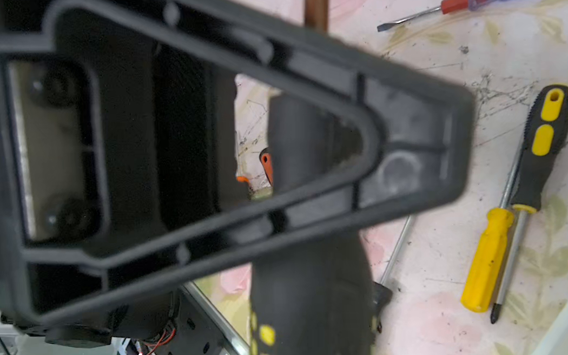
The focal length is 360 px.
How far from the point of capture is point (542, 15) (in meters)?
0.294

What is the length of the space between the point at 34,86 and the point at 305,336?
0.060m

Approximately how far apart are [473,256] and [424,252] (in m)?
0.035

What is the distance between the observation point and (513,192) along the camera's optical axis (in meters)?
0.253

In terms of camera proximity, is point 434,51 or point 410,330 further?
point 434,51

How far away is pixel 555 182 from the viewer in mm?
246

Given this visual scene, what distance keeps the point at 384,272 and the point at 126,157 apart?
257 millimetres

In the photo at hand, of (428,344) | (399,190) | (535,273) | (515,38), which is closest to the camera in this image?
(399,190)

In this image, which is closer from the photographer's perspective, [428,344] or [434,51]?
[428,344]

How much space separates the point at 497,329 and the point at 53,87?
0.894ft

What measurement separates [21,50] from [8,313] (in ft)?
0.148

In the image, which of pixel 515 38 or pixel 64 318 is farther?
pixel 515 38

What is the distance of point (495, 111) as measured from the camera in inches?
11.32

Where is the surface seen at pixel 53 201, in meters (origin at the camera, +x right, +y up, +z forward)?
(-0.040, -0.004, 0.066)

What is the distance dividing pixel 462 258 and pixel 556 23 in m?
0.187

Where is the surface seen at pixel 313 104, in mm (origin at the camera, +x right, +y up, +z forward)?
(5, 10, 57)

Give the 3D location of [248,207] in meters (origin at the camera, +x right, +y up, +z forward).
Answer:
(-0.006, -0.005, 0.061)

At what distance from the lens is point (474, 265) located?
241 millimetres

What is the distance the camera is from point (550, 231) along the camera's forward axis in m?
0.236

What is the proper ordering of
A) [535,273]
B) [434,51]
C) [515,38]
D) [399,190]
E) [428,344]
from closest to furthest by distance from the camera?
[399,190]
[535,273]
[428,344]
[515,38]
[434,51]

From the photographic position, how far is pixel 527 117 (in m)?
0.272

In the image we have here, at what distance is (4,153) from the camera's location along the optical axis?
65 mm

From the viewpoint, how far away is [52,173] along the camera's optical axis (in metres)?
0.066
